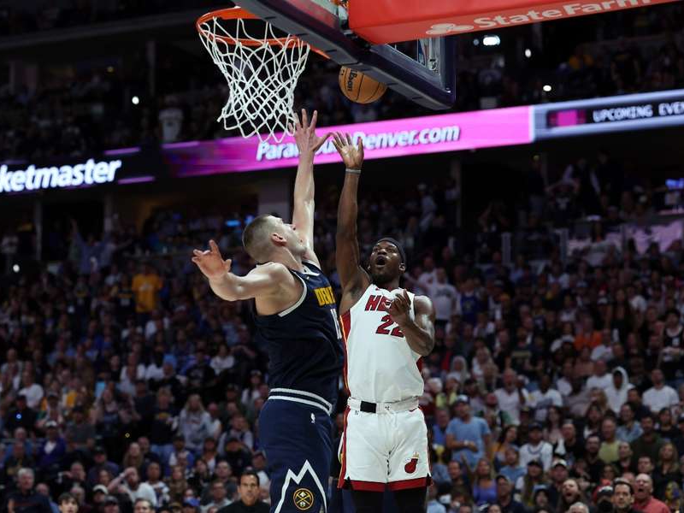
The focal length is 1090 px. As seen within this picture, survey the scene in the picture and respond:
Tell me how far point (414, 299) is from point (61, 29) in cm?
2131

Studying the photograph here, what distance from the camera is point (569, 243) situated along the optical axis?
54.8 ft

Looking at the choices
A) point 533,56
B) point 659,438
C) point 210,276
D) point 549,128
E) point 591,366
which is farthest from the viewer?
point 533,56

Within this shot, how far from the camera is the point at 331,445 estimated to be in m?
5.64

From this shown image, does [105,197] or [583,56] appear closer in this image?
[583,56]

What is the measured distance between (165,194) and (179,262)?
4.46 meters

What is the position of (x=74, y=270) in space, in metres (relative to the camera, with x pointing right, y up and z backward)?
(-5.10, -0.27, -20.70)

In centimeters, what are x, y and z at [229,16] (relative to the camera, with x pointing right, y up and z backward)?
(-69, 146, -663)

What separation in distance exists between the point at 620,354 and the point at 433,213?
248 inches

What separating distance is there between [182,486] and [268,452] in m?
6.93

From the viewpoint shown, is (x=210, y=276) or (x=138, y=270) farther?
(x=138, y=270)

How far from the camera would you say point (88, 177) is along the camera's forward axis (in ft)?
70.8

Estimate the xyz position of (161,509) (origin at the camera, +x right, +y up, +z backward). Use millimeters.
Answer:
(-1857, -2595, -11144)

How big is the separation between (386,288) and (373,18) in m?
1.48

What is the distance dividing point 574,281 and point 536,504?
529cm

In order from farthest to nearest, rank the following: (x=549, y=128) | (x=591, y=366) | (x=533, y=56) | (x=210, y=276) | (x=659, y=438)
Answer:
1. (x=533, y=56)
2. (x=549, y=128)
3. (x=591, y=366)
4. (x=659, y=438)
5. (x=210, y=276)

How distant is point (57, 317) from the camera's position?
19158 mm

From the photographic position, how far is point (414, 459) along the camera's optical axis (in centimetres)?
579

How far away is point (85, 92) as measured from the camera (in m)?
24.4

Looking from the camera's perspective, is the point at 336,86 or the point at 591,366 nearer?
the point at 591,366

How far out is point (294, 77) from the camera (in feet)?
23.1

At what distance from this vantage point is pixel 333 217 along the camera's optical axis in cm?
1944

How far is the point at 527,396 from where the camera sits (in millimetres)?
12488
